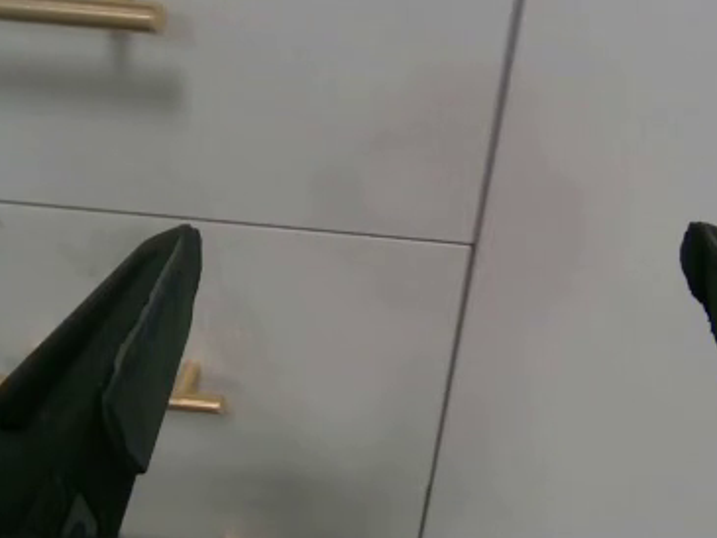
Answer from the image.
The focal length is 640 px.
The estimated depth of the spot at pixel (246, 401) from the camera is 41.8 centimetres.
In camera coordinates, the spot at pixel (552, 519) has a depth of 50.2 centimetres.
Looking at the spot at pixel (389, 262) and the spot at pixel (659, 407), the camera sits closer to the spot at pixel (389, 262).
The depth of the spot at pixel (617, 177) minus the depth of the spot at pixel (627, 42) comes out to 4.2 centimetres.
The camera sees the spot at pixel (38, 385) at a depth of 8.5 centimetres.
